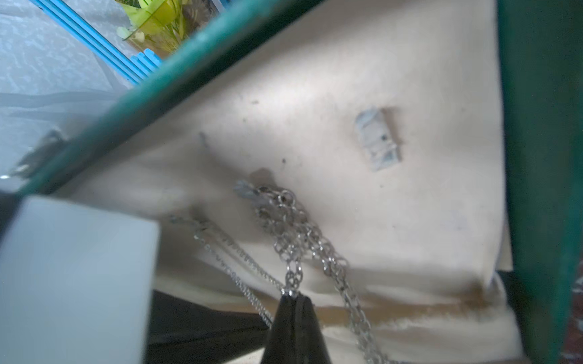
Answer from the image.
How far away does the empty hook located at [378, 140] sit from the point where this was shot? Use a full sentence.
Answer:
In this image, the depth of the empty hook located at [378, 140] is roughly 60 mm.
What's the camera's distance to the point at [56, 45]? Use a full sentence.
Answer:
In this image, the depth of the point at [56, 45] is roughly 429 mm.
From the camera, how far is the point at [175, 2]? Use a full sentence.
Answer:
From the viewpoint of this photo, the point at [175, 2] is 340 mm away.
